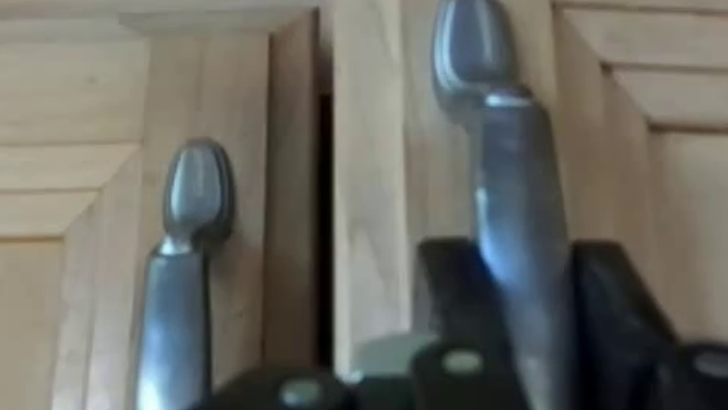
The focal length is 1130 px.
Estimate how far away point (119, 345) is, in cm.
23.9
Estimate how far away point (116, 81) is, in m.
0.26
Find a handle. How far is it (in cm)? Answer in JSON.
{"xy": [484, 96], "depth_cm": 18.6}
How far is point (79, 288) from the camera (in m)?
0.25
